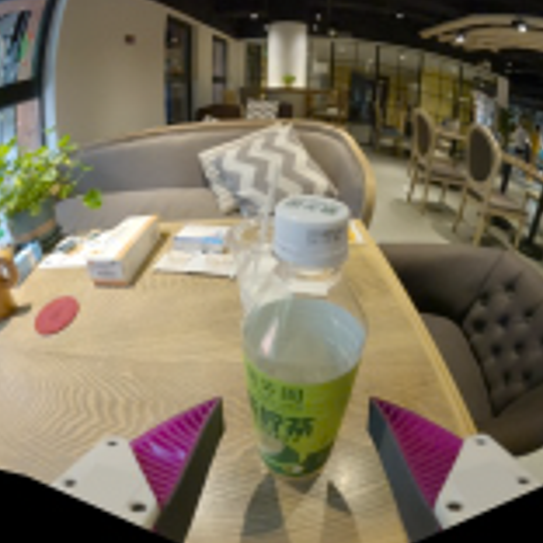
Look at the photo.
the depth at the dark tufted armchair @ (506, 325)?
55.4 centimeters.

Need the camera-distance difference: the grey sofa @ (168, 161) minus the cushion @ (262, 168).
23.8 centimeters.

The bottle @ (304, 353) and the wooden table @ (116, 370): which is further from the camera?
The wooden table.

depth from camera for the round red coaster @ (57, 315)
38.6 centimeters.

